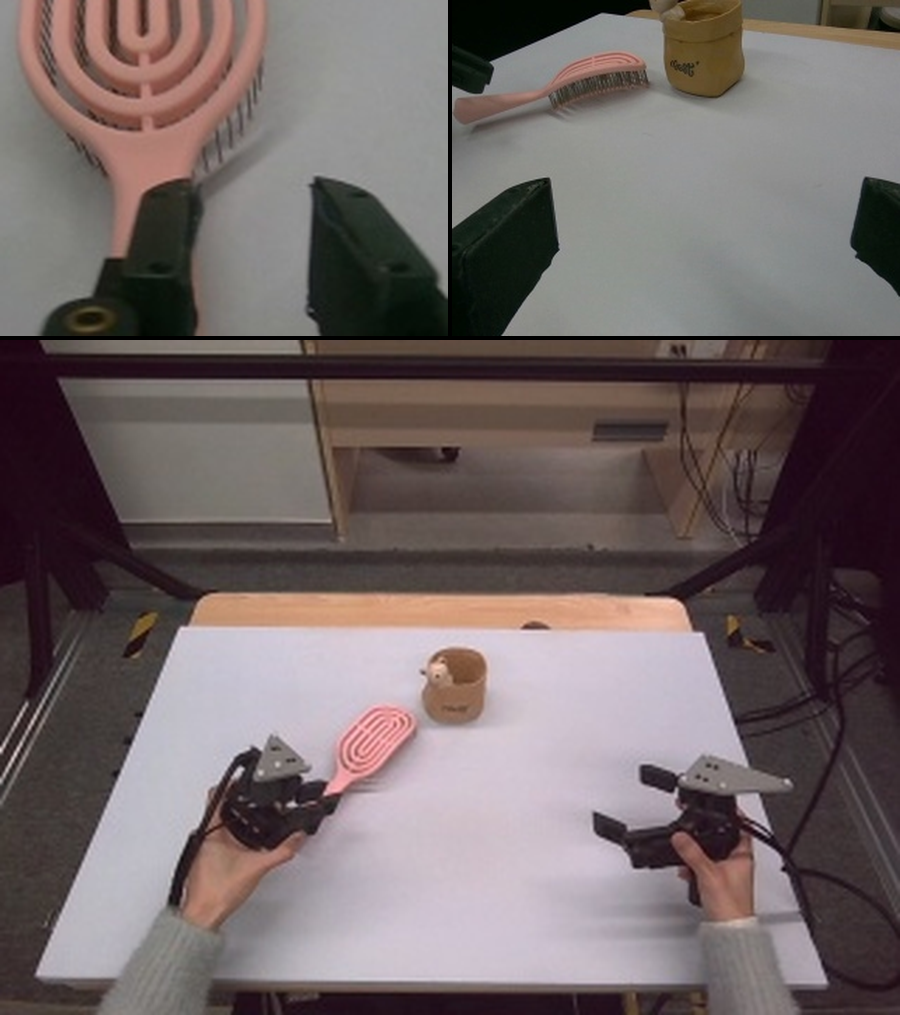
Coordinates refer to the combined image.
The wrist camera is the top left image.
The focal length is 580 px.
which one is more distant the spot at pixel [145, 134] or the spot at pixel [366, 129]
1. the spot at pixel [145, 134]
2. the spot at pixel [366, 129]

2

Is the camera closer to the spot at pixel [430, 94] than to the brush at [142, 22]?
1. Yes
2. No

2

How far into the scene is the spot at pixel [278, 6], counting from the camera?
1. 22.0 centimetres
2. 10.2 centimetres
3. 4.7 centimetres
4. 2.2 centimetres

1

What is the depth value of the spot at pixel [30, 145]?
1. 13.0 centimetres
2. 18.5 centimetres

2

Where along the depth axis is the spot at pixel [428, 307], counting from the camera?
1. 2.6 centimetres
2. 7.5 centimetres
3. 4.4 centimetres

2

Give an estimate of the distance between the spot at pixel [147, 1] and the brush at [142, 22]. Measure in cm.

0.7 centimetres

